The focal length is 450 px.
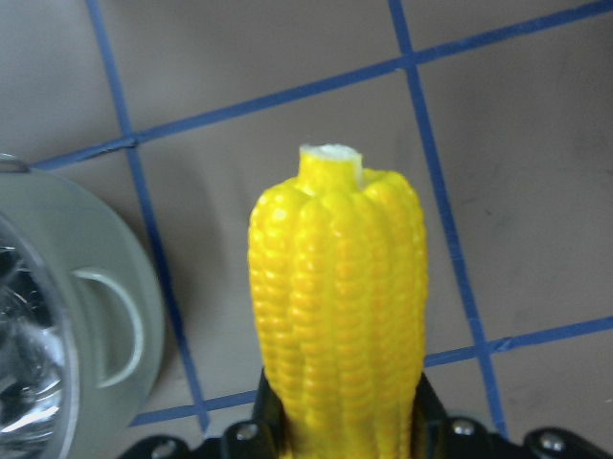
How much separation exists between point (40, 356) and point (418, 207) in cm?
33.7

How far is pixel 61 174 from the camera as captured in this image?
0.39 m

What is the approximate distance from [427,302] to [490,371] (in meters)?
0.07

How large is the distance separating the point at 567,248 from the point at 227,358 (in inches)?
11.43

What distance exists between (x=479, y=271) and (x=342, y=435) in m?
0.28

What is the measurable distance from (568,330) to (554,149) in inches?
5.62

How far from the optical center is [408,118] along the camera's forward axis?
353mm

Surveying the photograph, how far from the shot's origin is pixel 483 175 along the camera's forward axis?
0.35 m

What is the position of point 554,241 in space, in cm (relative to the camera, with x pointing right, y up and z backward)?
(19.3, -0.8, -34.8)

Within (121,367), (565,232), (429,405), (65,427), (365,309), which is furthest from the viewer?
(565,232)

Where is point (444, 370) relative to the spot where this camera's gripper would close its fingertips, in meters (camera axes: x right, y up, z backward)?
(0.100, -0.056, -0.202)

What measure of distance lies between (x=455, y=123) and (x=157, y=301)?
26.7 cm

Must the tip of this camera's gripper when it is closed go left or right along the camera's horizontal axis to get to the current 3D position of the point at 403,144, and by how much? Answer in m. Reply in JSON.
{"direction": "right", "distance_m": 0.064}

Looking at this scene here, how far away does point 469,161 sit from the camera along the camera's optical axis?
350 millimetres

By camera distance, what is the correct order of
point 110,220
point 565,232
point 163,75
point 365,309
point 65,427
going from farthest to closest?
point 163,75 → point 565,232 → point 110,220 → point 65,427 → point 365,309

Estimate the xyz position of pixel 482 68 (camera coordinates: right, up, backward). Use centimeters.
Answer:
(13.5, 12.7, -34.4)

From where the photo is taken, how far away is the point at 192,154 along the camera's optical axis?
373mm

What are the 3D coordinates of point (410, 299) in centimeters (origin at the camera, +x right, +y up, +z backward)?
(2.4, -1.6, -10.3)

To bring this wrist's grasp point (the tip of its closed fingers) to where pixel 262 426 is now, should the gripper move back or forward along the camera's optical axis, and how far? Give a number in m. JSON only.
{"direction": "back", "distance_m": 0.045}

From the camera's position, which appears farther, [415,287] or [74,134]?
[74,134]

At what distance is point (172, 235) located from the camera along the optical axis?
37.9 centimetres

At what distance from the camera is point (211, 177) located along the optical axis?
0.37m

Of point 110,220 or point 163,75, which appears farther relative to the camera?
point 163,75

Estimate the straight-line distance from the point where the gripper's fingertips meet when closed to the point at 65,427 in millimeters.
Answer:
188

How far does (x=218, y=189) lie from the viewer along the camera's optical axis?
37.2 cm

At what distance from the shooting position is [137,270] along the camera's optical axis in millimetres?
318

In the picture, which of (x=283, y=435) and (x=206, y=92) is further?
(x=206, y=92)
